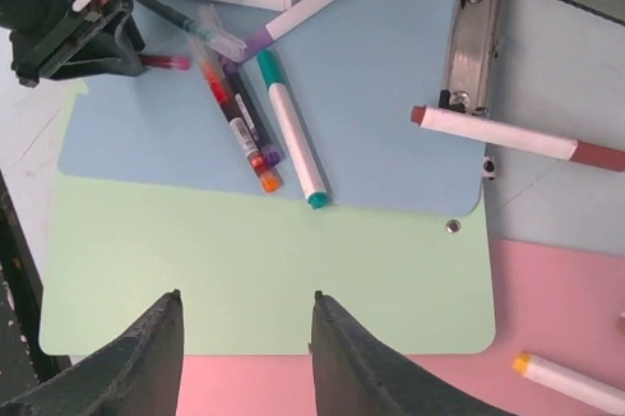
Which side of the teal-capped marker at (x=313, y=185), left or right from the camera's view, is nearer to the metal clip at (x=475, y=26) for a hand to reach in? right
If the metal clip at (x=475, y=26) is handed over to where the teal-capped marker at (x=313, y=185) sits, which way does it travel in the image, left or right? left
